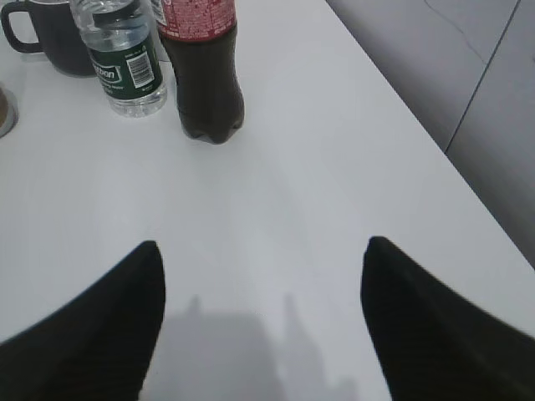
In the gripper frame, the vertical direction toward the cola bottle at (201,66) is up.
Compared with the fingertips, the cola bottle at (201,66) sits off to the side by 4.3 centimetres left.
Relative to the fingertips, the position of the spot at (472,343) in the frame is lower.
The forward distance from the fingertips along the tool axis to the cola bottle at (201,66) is 21.5 centimetres.
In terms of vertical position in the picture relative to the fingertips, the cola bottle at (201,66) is further up.
